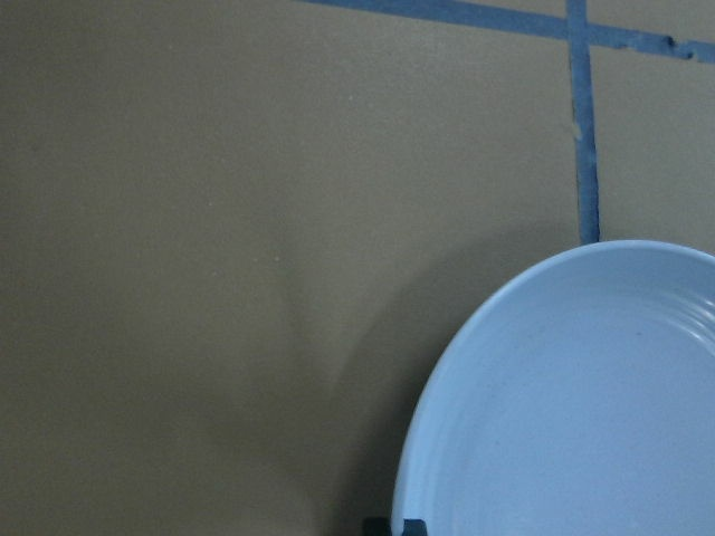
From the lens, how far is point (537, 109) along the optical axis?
215 mm

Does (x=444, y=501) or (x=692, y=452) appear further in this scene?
(x=692, y=452)

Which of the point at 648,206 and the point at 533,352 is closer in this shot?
the point at 533,352

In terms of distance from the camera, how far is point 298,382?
179mm

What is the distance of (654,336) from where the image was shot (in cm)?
21.4

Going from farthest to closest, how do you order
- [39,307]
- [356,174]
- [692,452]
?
[692,452]
[356,174]
[39,307]

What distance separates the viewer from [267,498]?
0.568 feet

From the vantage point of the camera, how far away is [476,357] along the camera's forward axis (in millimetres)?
185

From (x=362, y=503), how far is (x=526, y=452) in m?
0.065

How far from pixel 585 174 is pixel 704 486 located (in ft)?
0.455

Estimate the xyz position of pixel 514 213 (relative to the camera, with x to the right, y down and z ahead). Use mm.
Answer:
(63, -23, 208)

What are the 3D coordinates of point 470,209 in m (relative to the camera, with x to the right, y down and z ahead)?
(0.044, -0.024, 0.203)

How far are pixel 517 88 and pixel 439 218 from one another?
6.6cm

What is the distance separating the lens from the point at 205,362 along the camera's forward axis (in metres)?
0.172

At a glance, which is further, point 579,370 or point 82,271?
point 579,370

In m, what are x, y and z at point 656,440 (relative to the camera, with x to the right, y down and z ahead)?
(0.122, 0.069, 0.212)

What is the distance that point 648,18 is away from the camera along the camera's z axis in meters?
0.235

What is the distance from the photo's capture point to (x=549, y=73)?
21.9 centimetres

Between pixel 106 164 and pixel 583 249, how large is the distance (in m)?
0.166

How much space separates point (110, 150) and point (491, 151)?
140 millimetres

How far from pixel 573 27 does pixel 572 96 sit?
3.2 centimetres

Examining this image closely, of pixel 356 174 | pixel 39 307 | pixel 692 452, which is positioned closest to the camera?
pixel 39 307

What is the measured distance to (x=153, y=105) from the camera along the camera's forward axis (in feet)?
0.577
